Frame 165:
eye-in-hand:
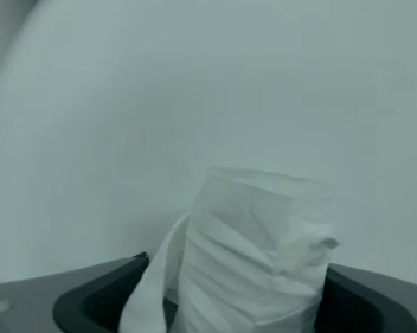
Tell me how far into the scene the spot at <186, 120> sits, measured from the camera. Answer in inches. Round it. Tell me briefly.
Estimated at 7 inches.
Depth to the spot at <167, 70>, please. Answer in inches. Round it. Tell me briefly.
Approximately 7 inches.
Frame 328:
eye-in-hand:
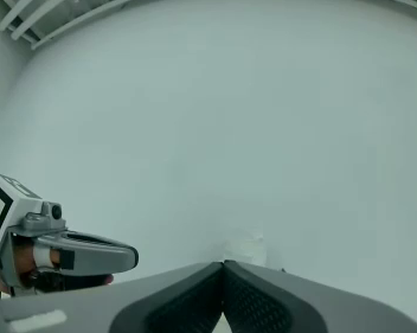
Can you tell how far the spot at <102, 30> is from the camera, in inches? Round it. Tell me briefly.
Roughly 40 inches.
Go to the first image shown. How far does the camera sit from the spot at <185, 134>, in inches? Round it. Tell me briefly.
It's roughly 6 inches from the lens.
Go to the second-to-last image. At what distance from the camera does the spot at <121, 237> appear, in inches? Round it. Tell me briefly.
Estimated at 7 inches.
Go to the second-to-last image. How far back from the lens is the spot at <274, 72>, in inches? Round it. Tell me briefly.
Roughly 6 inches.
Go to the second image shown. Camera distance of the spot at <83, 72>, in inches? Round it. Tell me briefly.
Somewhere near 34 inches.
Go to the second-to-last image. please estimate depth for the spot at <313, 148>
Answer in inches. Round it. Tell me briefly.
Roughly 5 inches.
